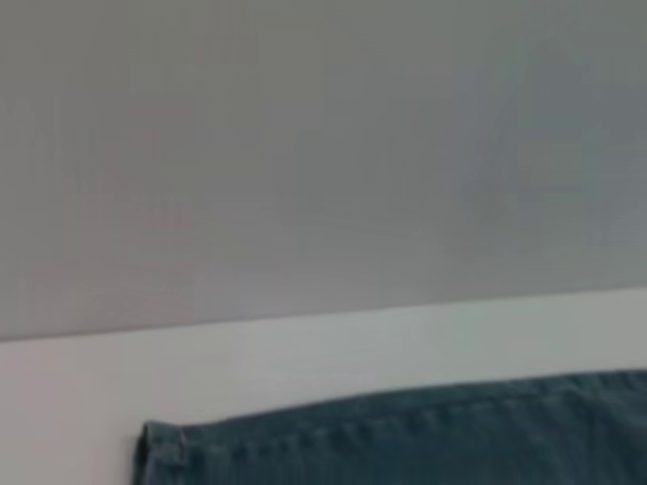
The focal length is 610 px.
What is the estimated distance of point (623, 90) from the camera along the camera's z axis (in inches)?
14.77

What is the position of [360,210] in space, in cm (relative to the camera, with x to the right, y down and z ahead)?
(2.7, -2.1, 37.5)

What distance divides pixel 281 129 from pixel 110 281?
132 millimetres

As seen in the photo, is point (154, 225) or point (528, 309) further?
point (528, 309)

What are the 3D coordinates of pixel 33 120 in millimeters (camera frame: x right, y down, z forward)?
(-132, -58, 290)

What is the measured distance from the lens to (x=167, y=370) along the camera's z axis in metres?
0.375

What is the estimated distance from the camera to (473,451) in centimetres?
34.6

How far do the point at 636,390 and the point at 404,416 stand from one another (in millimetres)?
163

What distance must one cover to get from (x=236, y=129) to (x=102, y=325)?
14.9 cm

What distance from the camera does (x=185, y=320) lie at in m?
0.389

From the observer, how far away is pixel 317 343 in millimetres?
413

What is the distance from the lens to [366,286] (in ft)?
1.358

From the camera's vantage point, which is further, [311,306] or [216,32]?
[311,306]

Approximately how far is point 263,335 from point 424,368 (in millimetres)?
108

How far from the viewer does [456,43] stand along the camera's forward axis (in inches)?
12.90

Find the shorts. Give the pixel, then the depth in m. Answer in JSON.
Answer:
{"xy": [404, 445], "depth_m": 0.345}

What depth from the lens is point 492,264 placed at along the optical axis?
43.4cm
